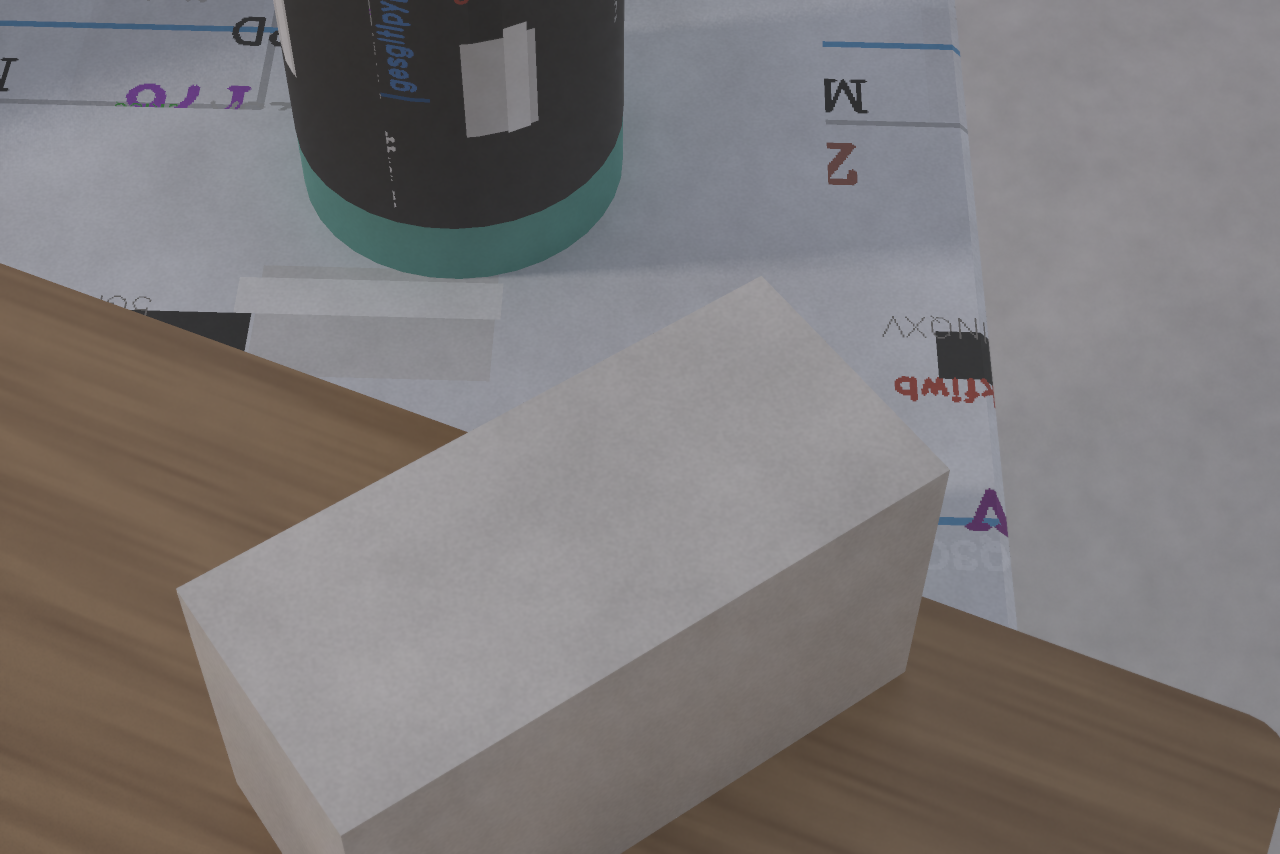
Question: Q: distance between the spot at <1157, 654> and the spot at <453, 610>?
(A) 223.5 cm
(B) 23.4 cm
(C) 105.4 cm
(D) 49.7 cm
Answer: C

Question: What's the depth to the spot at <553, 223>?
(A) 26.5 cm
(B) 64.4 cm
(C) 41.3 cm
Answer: C

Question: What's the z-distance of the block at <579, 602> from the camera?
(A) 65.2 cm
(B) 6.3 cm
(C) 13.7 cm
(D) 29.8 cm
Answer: D

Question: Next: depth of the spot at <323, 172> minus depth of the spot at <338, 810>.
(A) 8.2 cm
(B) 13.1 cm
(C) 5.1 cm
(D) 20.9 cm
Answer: B

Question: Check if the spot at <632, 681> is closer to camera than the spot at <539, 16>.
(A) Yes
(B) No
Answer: A

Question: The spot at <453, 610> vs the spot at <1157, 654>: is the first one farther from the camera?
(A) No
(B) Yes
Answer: A

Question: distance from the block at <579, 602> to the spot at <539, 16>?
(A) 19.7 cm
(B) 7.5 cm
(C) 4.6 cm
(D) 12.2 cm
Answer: D

